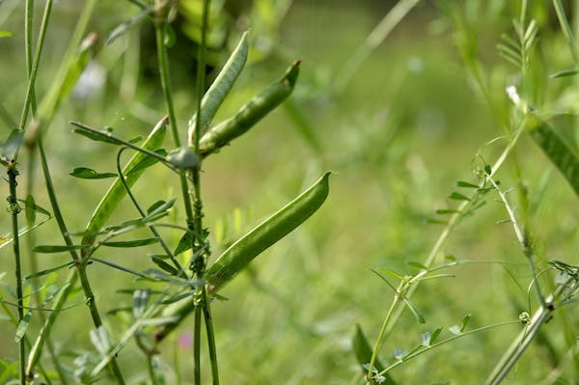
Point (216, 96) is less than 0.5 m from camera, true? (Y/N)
Y

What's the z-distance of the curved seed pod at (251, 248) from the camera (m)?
I'd estimate 0.240 m.

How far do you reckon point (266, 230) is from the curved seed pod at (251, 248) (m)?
Roughly 0.005 m.

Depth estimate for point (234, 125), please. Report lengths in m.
Around 0.236 m.

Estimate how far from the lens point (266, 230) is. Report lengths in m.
It's 0.241 m away.

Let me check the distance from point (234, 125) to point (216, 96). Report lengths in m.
Approximately 0.007 m.

